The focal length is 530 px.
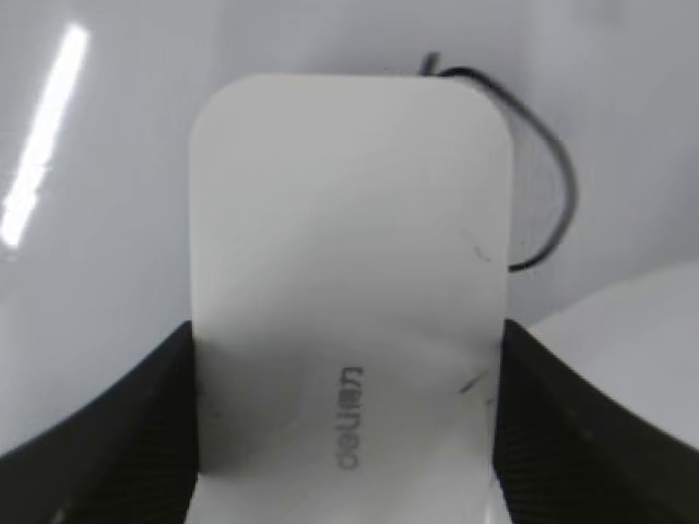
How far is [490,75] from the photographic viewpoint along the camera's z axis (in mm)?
121

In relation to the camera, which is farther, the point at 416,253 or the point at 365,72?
the point at 365,72

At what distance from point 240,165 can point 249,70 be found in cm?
3.5

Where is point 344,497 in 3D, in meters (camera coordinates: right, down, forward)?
(-0.002, 0.051, 0.107)

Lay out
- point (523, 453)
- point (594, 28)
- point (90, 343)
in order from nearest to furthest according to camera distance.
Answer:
1. point (523, 453)
2. point (594, 28)
3. point (90, 343)

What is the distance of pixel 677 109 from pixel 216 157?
3.92 inches

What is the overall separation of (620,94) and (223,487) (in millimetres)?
118

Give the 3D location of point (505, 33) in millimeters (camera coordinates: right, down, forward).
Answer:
(33, -46, 118)

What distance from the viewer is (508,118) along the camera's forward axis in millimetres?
123

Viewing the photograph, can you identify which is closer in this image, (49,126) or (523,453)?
(523,453)

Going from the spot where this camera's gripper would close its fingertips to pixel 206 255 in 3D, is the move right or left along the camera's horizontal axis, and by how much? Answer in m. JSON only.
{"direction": "left", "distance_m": 0.027}

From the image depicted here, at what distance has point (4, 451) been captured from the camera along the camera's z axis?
0.161 metres

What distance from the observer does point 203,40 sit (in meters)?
0.124

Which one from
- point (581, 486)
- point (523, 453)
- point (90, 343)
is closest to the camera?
point (581, 486)

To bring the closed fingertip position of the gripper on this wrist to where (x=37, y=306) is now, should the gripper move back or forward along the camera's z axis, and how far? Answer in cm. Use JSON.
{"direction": "forward", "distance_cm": 2.6}

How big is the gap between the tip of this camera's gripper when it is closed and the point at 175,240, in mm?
54

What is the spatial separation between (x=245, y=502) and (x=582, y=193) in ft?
0.327

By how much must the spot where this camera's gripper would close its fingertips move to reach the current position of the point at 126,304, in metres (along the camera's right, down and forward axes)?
(-0.059, -0.009, 0.023)

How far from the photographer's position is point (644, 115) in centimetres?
12.0

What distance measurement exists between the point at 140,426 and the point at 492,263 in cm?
6.7

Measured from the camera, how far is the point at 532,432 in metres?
0.092

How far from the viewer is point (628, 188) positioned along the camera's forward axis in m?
0.124

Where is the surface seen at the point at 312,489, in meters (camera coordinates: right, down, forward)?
(-0.008, 0.049, 0.107)

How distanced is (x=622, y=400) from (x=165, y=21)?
145 mm

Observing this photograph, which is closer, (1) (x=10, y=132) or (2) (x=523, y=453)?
(2) (x=523, y=453)

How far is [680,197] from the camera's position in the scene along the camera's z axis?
0.405 ft

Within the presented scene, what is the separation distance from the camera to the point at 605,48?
0.384ft
